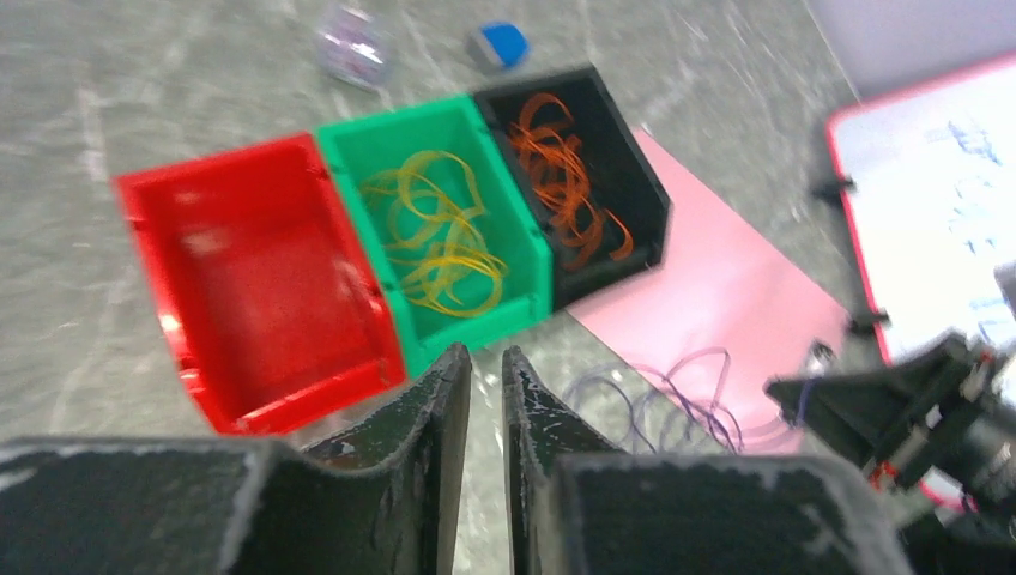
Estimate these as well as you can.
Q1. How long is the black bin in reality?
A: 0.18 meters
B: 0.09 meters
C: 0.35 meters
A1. A

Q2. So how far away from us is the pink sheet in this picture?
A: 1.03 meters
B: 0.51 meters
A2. B

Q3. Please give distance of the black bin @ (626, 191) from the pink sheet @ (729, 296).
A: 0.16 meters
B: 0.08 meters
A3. A

